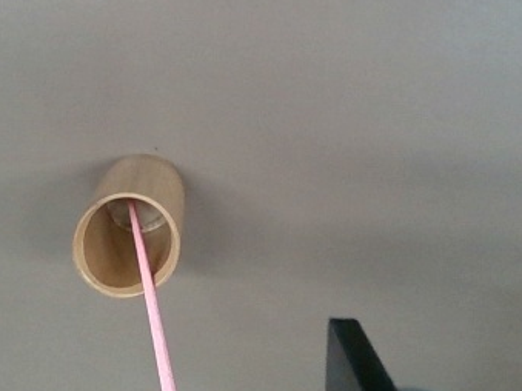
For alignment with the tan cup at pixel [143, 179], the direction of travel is left.
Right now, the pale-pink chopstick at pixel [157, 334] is 24.8 cm from the gripper tips.
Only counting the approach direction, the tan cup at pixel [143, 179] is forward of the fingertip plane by 31.2 cm.
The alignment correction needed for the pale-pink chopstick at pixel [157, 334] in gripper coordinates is 1.4 cm to the left and 11.4 cm down.
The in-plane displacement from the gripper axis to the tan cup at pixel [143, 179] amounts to 2.9 cm to the left and 2.9 cm down.
